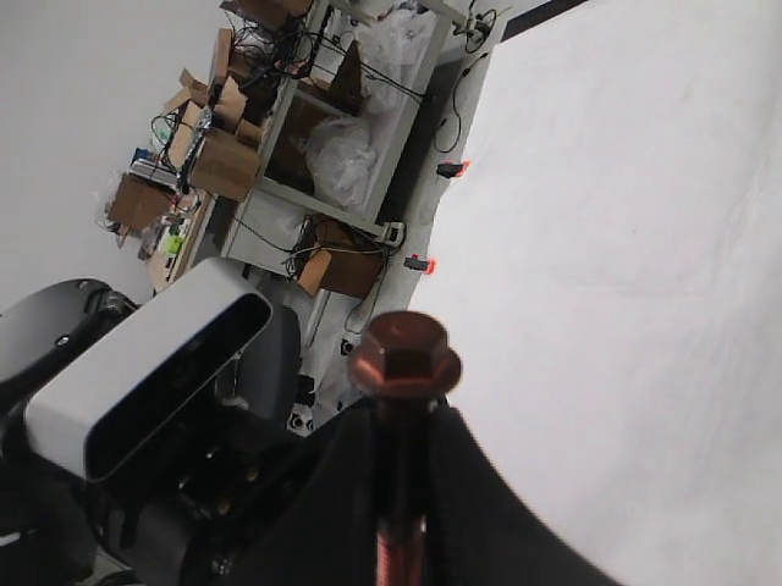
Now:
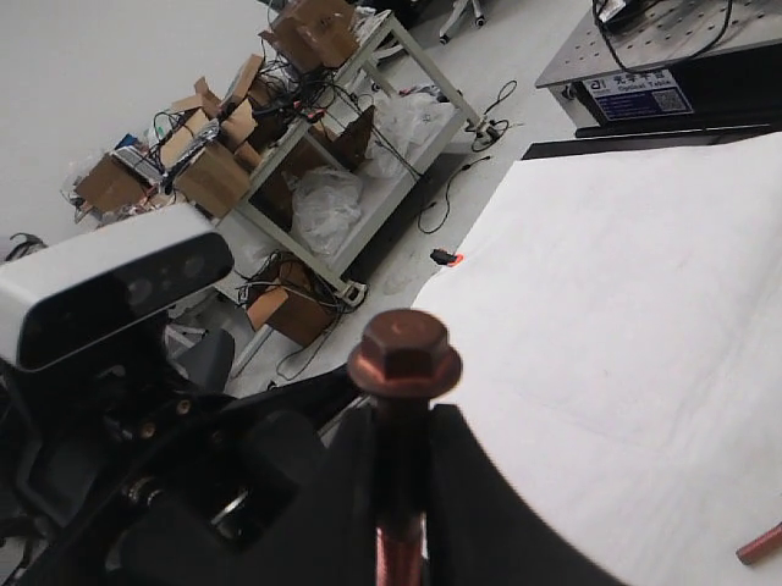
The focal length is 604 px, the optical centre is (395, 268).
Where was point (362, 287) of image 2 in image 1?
[399, 225]
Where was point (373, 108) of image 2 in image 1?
[355, 43]
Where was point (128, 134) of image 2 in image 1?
[138, 149]
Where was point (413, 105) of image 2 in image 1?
[394, 26]
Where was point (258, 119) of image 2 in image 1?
[246, 92]
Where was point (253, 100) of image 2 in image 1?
[236, 75]
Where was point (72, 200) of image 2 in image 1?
[109, 228]
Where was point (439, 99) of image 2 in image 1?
[418, 11]
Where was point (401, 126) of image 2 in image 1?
[388, 52]
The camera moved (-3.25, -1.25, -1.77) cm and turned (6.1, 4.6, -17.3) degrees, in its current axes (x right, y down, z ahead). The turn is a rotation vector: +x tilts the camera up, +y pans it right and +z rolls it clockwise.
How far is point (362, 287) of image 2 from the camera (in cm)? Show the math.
Match in image 1: (399, 225)
Lens distortion: small
Corrected for the turn = (399, 225) rotated by (-6.1, -4.6, 17.3) degrees = (354, 284)
Disparity in x = 354 - 362 = -8 px, too small to triangulate
Estimated depth: about 260.1 cm
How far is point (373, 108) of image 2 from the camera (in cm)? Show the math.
Match in image 1: (355, 43)
Lens distortion: small
Corrected for the turn = (355, 43) rotated by (-6.1, -4.6, 17.3) degrees = (366, 103)
Disparity in x = 366 - 373 = -7 px, too small to triangulate
Estimated depth: about 286.0 cm
